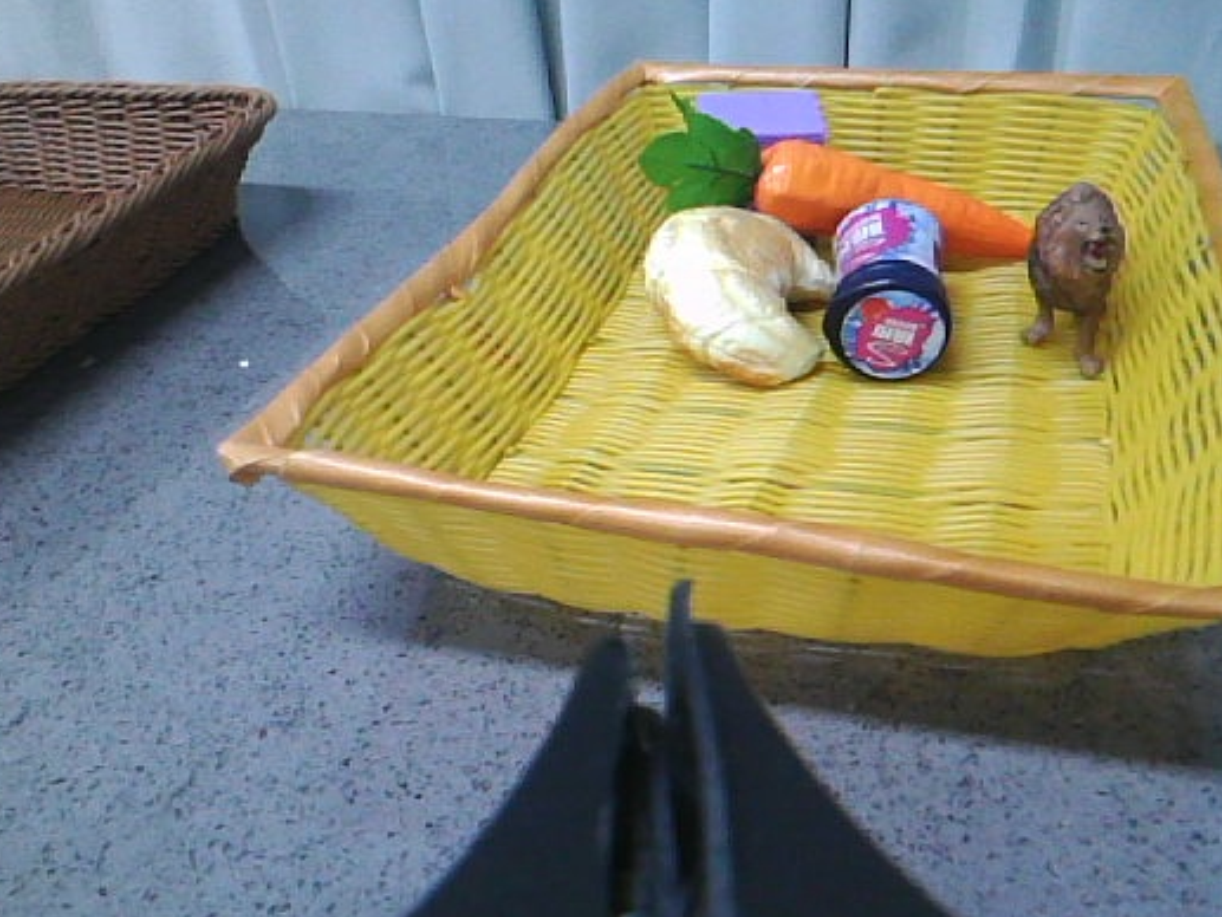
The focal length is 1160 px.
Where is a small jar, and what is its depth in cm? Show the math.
Pixel: (889, 310)
Endpoints: (837, 289), (944, 289)
Size in pixels = 944 − 837 = 107 px
Actual size ≈ 4.1 cm
Distance = focal length × actual size / size in pixels = 1160 × 4.1 / 107 = 44.4 cm
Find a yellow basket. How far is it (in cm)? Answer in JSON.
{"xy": [511, 424], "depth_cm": 44.5}
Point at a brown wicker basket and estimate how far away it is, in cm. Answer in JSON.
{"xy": [65, 194], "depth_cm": 68.8}
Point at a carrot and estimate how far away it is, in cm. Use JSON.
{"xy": [811, 183], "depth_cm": 51.4}
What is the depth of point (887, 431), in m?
0.443
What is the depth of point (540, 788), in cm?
8.4
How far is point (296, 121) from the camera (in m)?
0.810
